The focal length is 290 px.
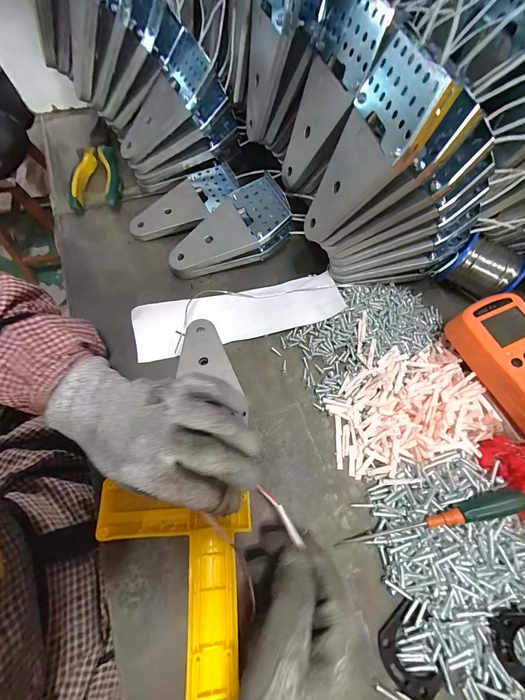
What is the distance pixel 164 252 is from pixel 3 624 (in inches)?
13.99

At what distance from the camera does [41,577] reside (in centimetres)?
29.6

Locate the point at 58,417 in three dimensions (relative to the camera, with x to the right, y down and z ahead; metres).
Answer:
(-0.159, 0.052, 0.225)

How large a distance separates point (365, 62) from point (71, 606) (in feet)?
1.84

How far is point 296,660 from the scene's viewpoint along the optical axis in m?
0.15

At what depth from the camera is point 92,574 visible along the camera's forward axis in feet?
1.09

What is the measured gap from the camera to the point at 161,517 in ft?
0.79

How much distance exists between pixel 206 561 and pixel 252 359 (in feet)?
0.58

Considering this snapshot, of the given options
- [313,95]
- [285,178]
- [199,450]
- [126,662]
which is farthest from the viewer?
[285,178]

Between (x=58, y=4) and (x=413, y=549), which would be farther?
(x=58, y=4)

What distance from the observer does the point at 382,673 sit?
0.704 feet

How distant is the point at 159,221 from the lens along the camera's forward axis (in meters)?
0.34

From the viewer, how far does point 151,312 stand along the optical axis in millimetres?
303

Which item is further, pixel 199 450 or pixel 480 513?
pixel 480 513

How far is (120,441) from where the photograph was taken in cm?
19.3

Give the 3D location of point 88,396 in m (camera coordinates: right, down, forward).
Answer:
(-0.135, 0.036, 0.224)

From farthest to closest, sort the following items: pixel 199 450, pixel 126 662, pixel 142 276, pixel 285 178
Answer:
pixel 142 276 → pixel 285 178 → pixel 126 662 → pixel 199 450

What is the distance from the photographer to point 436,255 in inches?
11.80

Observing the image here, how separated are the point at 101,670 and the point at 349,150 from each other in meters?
0.59

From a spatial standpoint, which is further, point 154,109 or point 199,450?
point 154,109

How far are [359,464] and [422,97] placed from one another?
0.27 meters

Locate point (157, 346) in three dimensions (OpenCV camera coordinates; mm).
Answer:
(-114, -4, 313)
